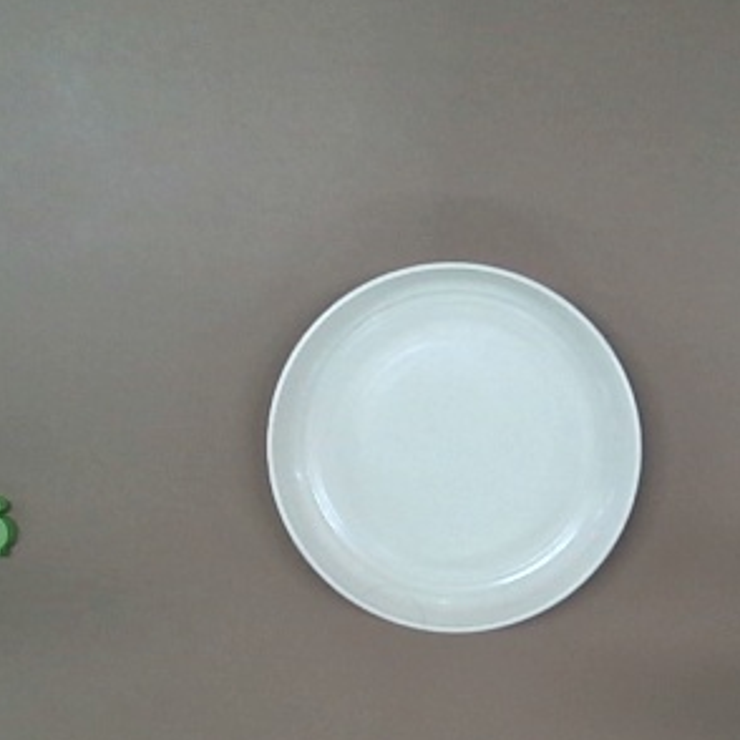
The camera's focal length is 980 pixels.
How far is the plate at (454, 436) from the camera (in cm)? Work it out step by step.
True size: about 19.9 cm
Edge pixels: (268, 446), (640, 446)
Size in the image = 640 - 268 = 372 px
Depth = focal length * true size / size in the image = 980 * 19.9 / 372 = 52.4 cm
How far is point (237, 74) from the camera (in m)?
0.508
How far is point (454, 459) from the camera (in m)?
0.538
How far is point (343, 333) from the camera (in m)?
0.519
